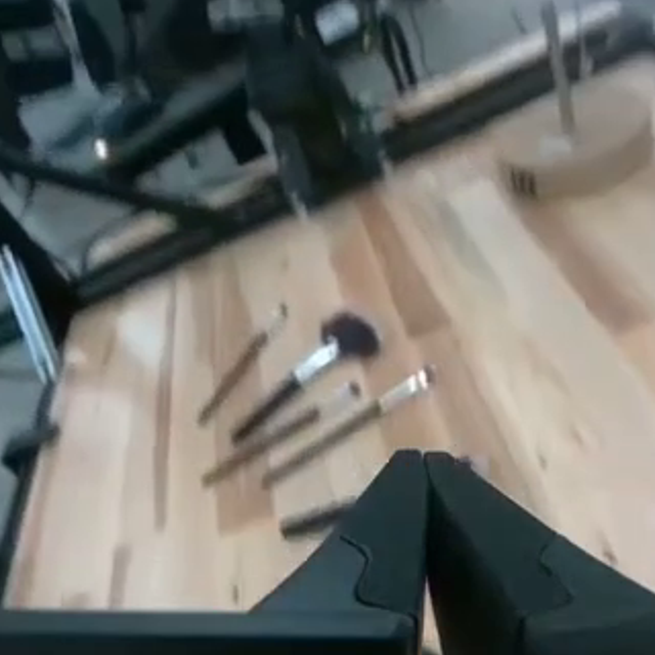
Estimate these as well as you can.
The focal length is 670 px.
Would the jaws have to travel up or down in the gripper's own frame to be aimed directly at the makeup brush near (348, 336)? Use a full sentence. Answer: For pointing at the makeup brush near (348, 336), the required vertical shift in gripper coordinates is down.
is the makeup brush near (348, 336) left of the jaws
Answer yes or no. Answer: yes
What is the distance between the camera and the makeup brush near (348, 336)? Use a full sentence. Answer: The makeup brush near (348, 336) appears at a camera distance of 554 mm.
